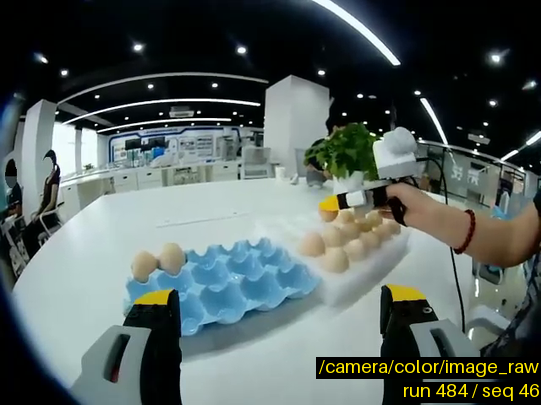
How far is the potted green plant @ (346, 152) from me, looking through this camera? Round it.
65 cm.
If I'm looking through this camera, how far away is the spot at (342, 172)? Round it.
70 cm.
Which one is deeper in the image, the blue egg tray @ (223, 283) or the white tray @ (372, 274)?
The white tray.
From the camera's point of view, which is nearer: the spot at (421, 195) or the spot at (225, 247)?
The spot at (421, 195).
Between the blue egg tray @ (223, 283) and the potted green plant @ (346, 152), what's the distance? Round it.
65 cm.
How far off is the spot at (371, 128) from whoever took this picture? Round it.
491 cm.
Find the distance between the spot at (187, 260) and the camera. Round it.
24 cm.
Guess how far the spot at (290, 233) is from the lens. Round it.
34 cm.
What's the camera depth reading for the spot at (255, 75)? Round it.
324 cm.
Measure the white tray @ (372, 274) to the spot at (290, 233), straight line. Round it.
17 cm.
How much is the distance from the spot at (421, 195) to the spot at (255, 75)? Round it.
429 cm.
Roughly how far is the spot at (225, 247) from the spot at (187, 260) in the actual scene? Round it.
11 cm.
